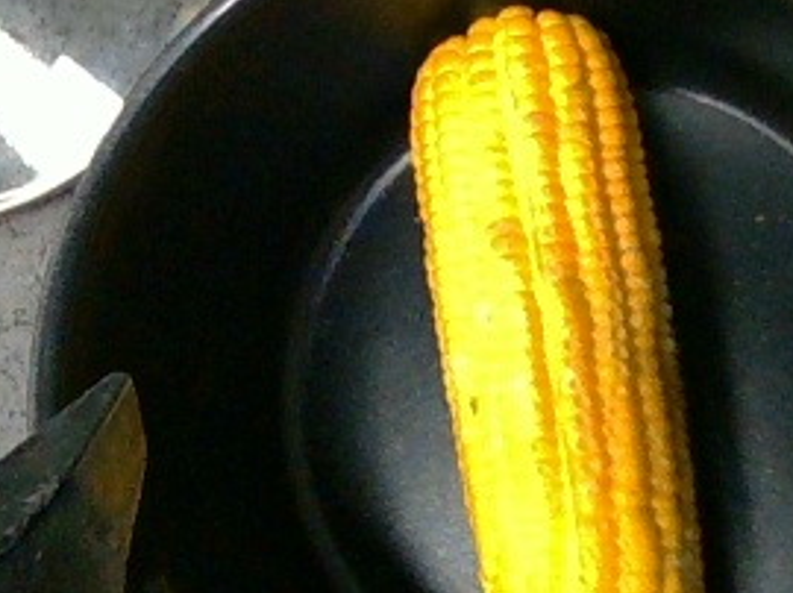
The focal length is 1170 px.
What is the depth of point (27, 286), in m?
0.332
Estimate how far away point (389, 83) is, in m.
0.270
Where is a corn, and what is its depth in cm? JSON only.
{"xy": [544, 268], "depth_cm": 22.9}
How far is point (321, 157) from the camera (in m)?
0.278
